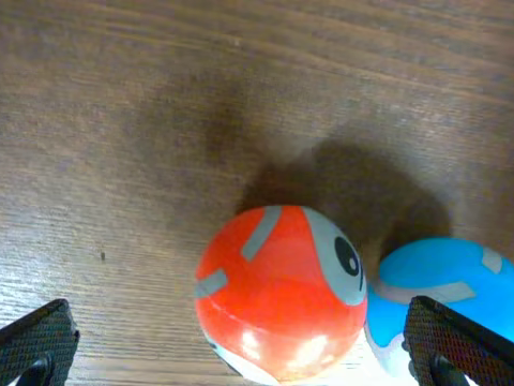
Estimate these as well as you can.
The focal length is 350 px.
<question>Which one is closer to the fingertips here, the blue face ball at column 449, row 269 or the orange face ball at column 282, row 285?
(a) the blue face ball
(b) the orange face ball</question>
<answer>(b)</answer>
